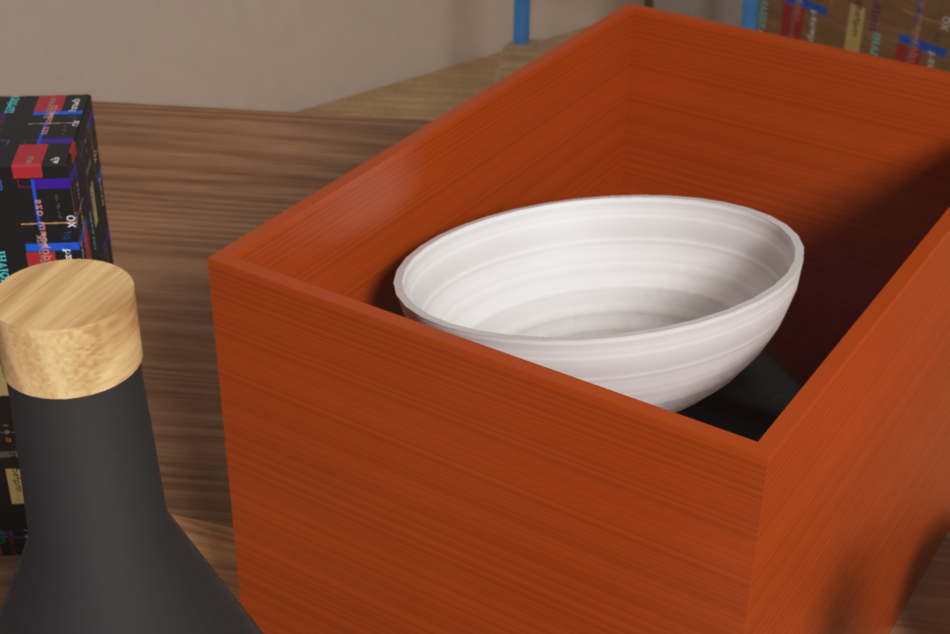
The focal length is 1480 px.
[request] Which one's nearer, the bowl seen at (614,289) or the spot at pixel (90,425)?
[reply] The spot at pixel (90,425).
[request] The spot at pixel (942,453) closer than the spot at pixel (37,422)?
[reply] No.
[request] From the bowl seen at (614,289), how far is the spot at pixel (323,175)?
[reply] Roughly 0.483 m.
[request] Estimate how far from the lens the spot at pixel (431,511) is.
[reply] Roughly 0.487 m.
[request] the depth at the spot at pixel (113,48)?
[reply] Roughly 3.048 m.
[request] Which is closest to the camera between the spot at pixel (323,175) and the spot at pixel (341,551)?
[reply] The spot at pixel (341,551).
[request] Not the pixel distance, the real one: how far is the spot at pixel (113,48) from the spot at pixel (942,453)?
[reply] Roughly 2.660 m.
